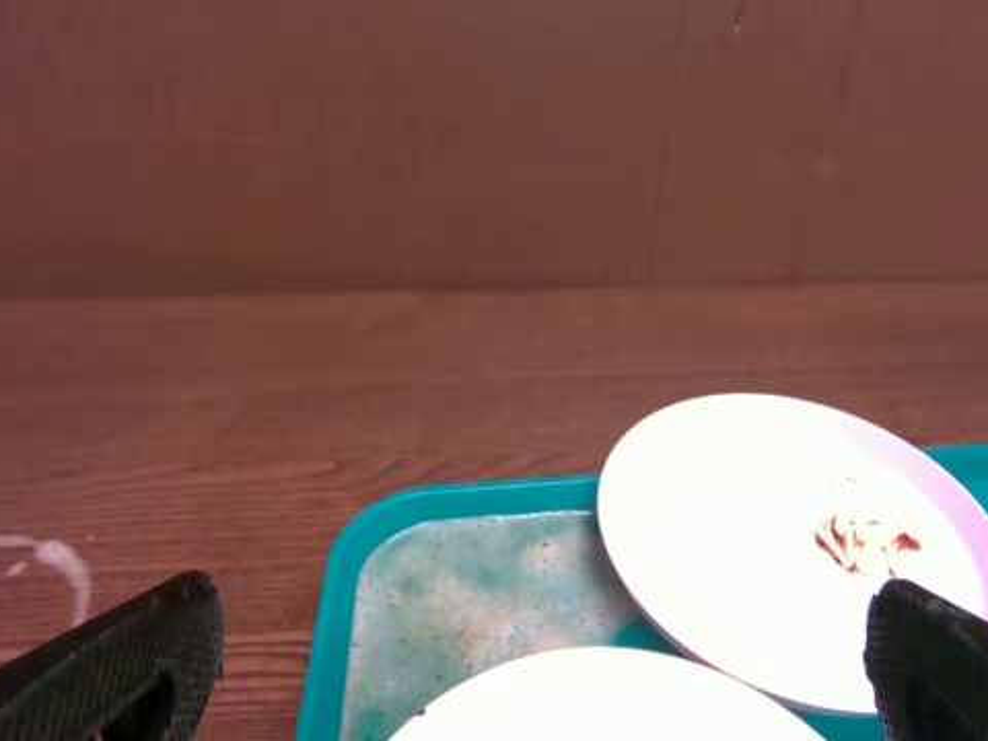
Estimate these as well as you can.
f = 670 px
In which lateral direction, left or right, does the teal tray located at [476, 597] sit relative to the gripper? left
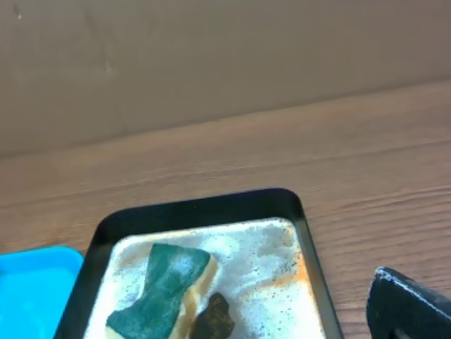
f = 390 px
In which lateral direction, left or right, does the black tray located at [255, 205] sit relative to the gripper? right
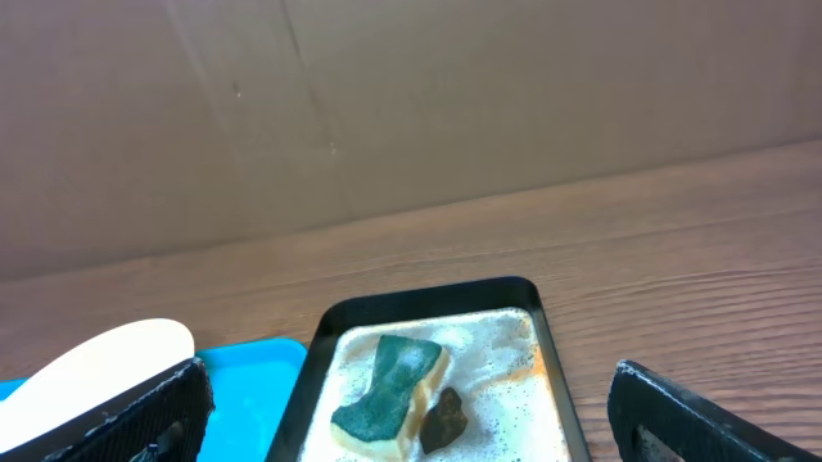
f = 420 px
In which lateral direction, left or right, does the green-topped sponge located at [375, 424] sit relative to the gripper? left
